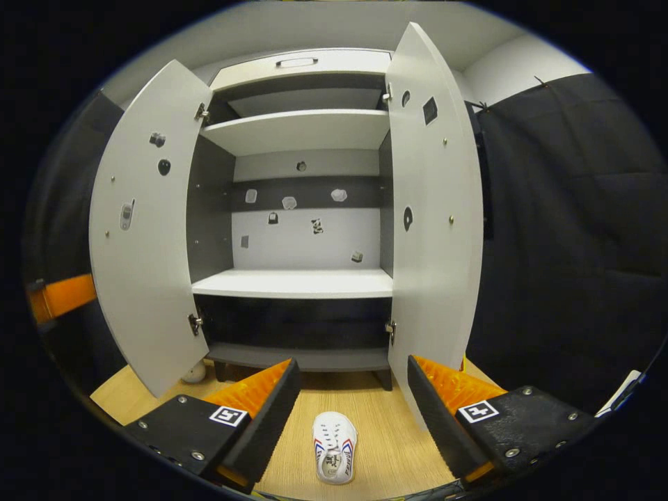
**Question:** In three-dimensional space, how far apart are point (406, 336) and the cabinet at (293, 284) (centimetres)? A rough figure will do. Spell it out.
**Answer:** twenty-nine centimetres

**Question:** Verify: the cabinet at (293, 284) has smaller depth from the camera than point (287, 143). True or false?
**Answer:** true

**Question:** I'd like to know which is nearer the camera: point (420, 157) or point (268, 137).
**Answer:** point (420, 157)

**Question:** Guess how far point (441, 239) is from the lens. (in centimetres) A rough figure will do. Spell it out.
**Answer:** twenty-four centimetres

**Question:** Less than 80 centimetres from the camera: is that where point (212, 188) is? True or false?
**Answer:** true

